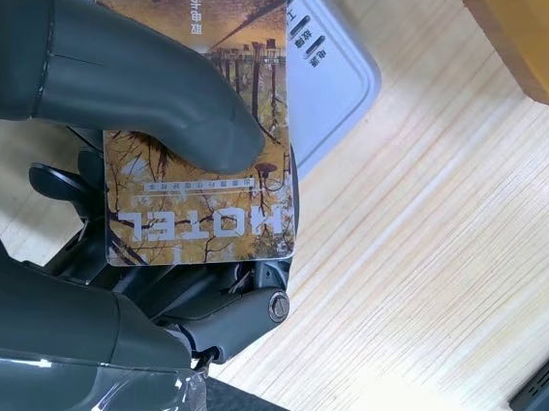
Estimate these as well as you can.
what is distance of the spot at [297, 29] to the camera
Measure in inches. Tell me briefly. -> 6.8 in, roughly.
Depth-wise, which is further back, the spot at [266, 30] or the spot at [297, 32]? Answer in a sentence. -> My answer is the spot at [297, 32].
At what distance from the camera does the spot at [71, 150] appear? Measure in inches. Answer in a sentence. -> Its depth is about 6.9 in.
